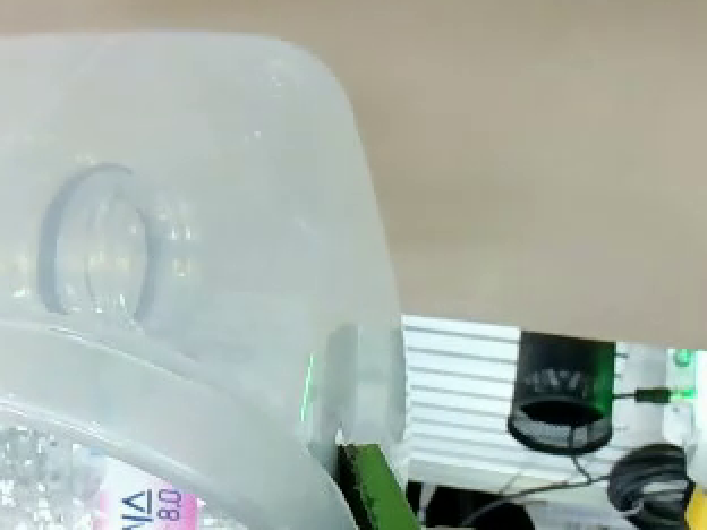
1. What's the distance from my viewpoint to the surface at (359, 16)? I need it in centimeters. A rough figure will do.
31
2. Guess how far the surface at (669, 372) is from the lens. I need it in centimeters. A rough figure will do.
60
3. At what distance from the camera does the surface at (420, 114) appear? I need it in centimeters. A rough figure will do.
34
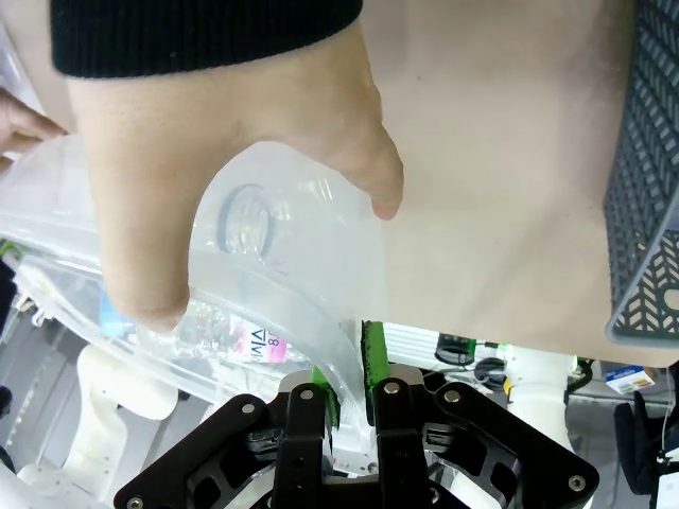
4. What's the distance from my viewpoint to the surface at (617, 386)? I need it in centimeters. A rough figure will do.
134
5. Guess how far the surface at (486, 109) is from the lens. I need it in centimeters. A rough figure will do.
26
6. At what distance from the camera does the surface at (25, 333) appear? I need it in centimeters. A rough figure will do.
364
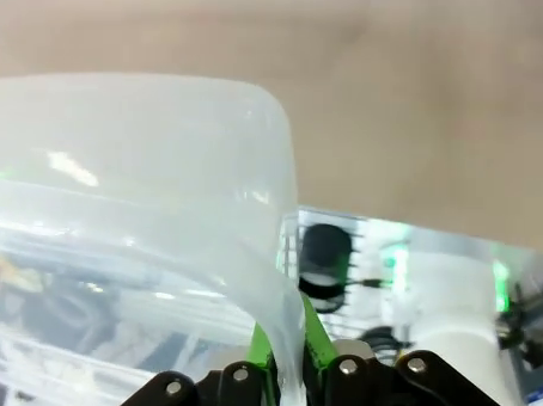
7. What's the distance from my viewpoint to the surface at (441, 149)? I need it in centimeters. A rough figure will do.
34
8. Guess how far the bare beige table at (431, 84) is from the lens. I need it in centimeters. A rough figure will do.
31
9. At what distance from the camera does the surface at (471, 340) appear? I need it in centimeters. A rough figure will do.
40
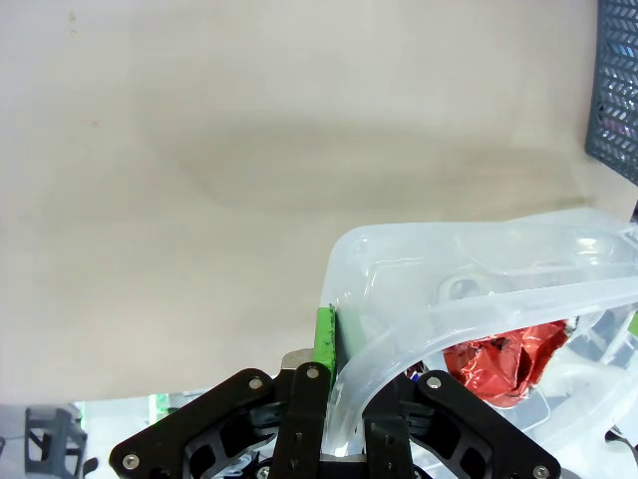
10. What's the distance from my viewpoint to the surface at (205, 79)? I need it in centimeters. A rough figure will do.
25
11. Guess how far the surface at (151, 371) is from the lens. I need it in centimeters. A rough figure will do.
39
12. At what distance from the camera does the surface at (555, 78) appear? I need it in centimeters. A rough figure will do.
33
